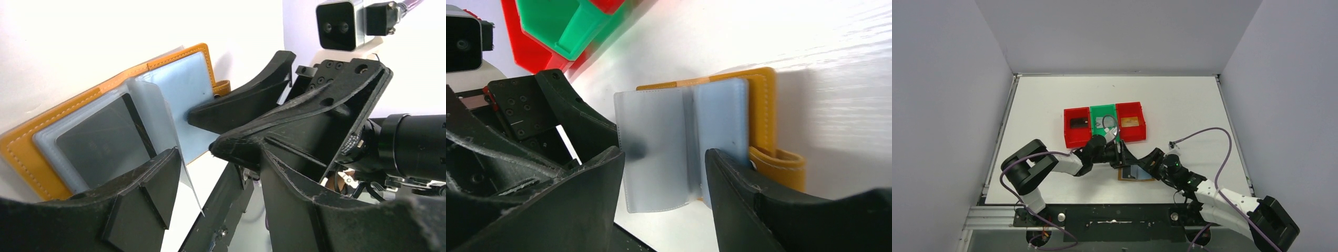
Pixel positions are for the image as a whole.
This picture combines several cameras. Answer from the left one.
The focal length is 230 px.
which one is more distant the surface at (214,154) or the surface at (359,28)
the surface at (359,28)
Measure how far the surface at (293,220) and the dark card at (100,142) are from each other.
12.7 cm
How much distance separates the camera from the dark card at (100,142)?
14.4 cm
Depth check: is the surface at (91,135) in front of the surface at (293,220) from the camera's point of view?
no
depth from camera for the surface at (9,181)
10.9 cm
Depth reading at the surface at (345,198)?
7.0 cm
